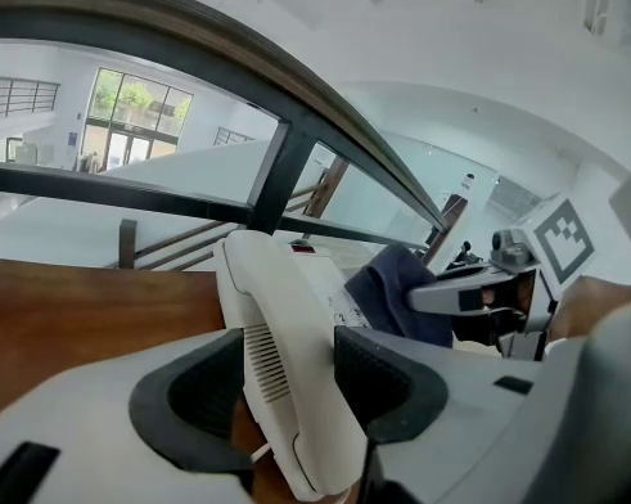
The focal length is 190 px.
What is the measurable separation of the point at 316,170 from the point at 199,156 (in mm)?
1532

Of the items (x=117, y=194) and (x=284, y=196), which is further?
(x=284, y=196)

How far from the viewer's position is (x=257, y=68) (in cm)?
15.4

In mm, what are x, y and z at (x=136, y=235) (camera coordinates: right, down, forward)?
(-1794, -138, 1475)

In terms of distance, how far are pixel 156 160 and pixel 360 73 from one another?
307.2 cm

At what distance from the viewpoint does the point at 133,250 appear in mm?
1483

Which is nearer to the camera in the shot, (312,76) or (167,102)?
(312,76)

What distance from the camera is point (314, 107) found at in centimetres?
22.7

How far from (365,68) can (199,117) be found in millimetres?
7587

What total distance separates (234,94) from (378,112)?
4.937 metres

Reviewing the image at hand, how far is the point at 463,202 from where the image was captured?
1535 mm

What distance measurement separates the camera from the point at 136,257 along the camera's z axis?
1.540 meters

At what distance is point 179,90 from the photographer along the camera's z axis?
515.0cm

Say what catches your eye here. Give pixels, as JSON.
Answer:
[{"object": "cloth", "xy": [393, 283]}]

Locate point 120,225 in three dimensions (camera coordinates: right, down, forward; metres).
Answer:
(-1.872, -0.229, 1.313)

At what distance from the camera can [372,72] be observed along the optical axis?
7.143ft

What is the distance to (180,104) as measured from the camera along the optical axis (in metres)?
5.554

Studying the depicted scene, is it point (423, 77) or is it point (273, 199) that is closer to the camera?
point (273, 199)
